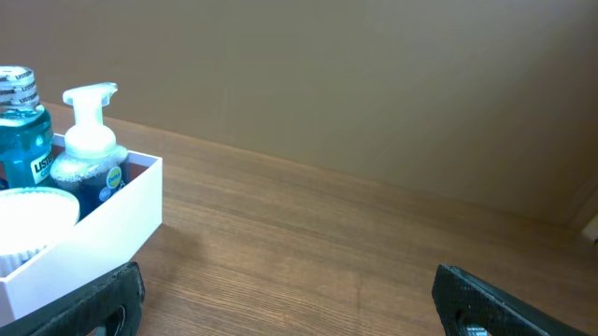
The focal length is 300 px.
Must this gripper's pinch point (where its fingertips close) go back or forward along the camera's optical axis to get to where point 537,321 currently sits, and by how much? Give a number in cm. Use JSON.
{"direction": "back", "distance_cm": 3.4}

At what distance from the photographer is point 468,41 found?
1.670ft

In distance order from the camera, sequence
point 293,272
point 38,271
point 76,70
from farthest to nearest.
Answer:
point 76,70
point 293,272
point 38,271

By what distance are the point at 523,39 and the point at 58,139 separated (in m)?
0.677

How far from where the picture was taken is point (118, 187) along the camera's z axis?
12.81 inches

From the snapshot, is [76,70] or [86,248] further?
[76,70]

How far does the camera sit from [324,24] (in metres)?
0.529

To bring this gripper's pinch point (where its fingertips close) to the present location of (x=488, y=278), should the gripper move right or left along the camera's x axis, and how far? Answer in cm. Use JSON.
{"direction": "right", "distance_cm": 26.8}

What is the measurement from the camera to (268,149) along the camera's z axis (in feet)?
2.113

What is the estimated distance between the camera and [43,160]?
0.288m

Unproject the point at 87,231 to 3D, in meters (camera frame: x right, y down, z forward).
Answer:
(-0.167, 0.051, 0.240)

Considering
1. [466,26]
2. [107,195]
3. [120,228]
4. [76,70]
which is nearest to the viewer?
[120,228]

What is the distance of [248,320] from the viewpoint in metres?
0.290

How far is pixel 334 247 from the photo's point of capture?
415mm

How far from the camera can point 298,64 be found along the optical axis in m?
0.563

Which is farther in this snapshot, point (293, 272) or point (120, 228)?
point (293, 272)

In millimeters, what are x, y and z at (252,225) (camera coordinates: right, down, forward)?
(-60, 82, 424)

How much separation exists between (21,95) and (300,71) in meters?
0.409

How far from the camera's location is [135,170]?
35.5 cm

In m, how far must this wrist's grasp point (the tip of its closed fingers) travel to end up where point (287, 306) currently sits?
0.245

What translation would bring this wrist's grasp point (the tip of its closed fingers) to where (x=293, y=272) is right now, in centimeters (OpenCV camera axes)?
(-0.2, 9.0, 26.4)

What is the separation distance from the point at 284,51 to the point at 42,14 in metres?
0.482

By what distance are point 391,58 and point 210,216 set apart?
40.7 cm

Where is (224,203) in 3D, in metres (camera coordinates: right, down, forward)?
(-0.107, 0.054, 0.457)

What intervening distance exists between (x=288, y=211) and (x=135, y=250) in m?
0.217

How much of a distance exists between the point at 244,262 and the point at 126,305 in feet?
0.927
